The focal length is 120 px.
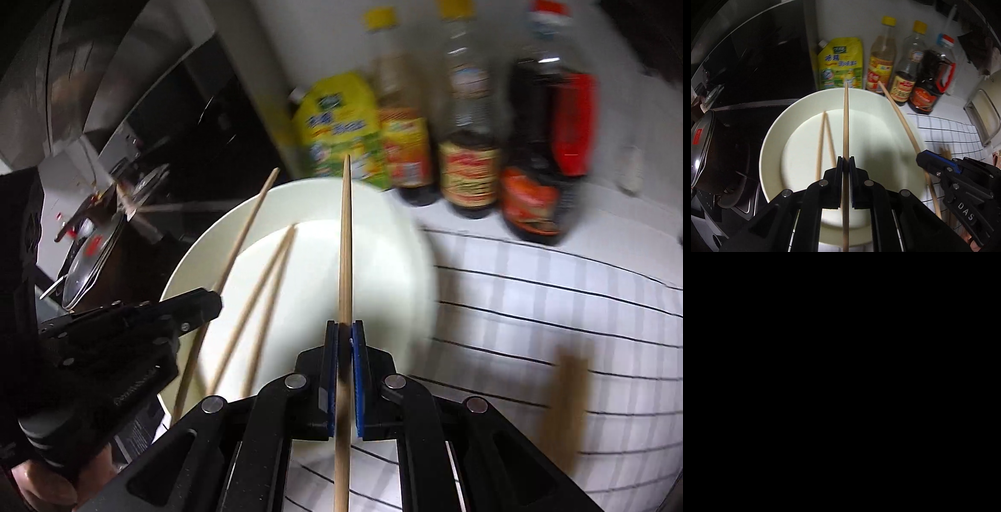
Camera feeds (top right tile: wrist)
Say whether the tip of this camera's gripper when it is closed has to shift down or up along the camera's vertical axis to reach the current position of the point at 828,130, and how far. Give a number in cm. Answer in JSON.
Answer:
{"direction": "up", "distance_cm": 3.5}

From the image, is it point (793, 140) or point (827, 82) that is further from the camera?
point (827, 82)

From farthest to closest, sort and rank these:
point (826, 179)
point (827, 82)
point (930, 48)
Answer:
point (827, 82), point (930, 48), point (826, 179)

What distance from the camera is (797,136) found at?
0.247m

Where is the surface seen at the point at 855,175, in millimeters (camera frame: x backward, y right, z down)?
(-88, 8, 36)

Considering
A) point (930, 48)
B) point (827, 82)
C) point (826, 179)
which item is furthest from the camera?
point (827, 82)

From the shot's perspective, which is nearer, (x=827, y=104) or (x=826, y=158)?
(x=826, y=158)

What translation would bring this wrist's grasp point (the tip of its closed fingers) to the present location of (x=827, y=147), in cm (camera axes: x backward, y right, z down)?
(-10.3, -3.7, 0.1)

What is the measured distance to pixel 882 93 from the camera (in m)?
0.316

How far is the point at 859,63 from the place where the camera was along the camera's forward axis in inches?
11.46

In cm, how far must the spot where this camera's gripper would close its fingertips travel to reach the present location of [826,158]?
10.0

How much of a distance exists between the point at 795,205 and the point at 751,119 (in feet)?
1.274

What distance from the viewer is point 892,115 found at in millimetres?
240

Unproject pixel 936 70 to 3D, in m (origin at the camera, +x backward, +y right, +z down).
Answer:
(-0.204, 0.228, -0.149)

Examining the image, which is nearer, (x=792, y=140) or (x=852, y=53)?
(x=792, y=140)

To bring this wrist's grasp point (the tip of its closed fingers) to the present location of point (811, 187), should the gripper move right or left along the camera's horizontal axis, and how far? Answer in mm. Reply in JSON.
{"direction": "left", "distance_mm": 23}

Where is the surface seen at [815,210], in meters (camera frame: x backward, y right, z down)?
(-0.053, -0.016, 0.044)

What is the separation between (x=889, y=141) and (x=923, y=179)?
0.113 meters

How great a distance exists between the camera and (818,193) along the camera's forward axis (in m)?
0.067

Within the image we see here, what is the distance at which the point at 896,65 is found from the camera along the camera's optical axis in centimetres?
25.8

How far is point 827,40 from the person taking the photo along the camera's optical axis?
0.253 m

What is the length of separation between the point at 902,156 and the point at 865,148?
79 millimetres

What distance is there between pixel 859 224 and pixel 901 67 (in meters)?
0.349

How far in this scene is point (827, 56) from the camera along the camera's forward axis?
0.279 metres

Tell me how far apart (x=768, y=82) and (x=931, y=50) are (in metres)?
0.450

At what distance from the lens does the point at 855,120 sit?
271mm

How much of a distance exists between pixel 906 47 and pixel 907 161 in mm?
253
